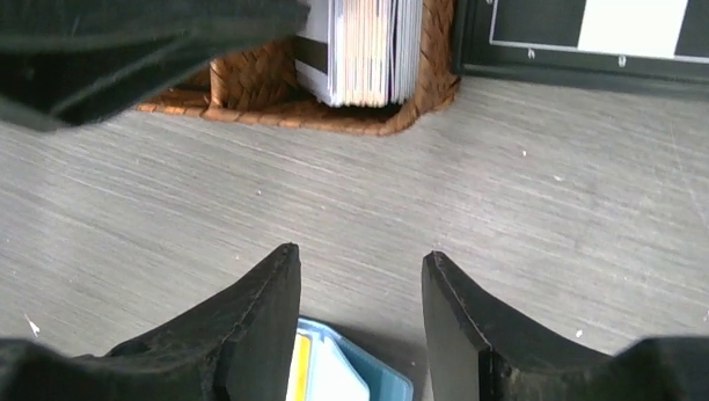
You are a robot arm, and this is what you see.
**What's the camera depth reading for point x=21, y=202? Use cm. Tell me briefly.**
The distance from the camera to point x=21, y=202 is 40.6 cm.

**Quick one: depth of point x=139, y=168? Use cm. Tell me briefly.**
Measured from the camera, point x=139, y=168 is 35.3 cm away.

**does point x=534, y=271 sit closer to the lens than point x=313, y=255 does**
yes

**From where this photo was taken, how far away is point x=368, y=62? Use cm. Tell me briefly.**
The distance from the camera to point x=368, y=62 is 19.9 cm.

**Is point x=255, y=377 more distant from the camera than 20 cm?**
no

**Say the depth of point x=540, y=38. Use cm. Tell me briefly.**
Point x=540, y=38 has a depth from the camera of 20.6 cm.

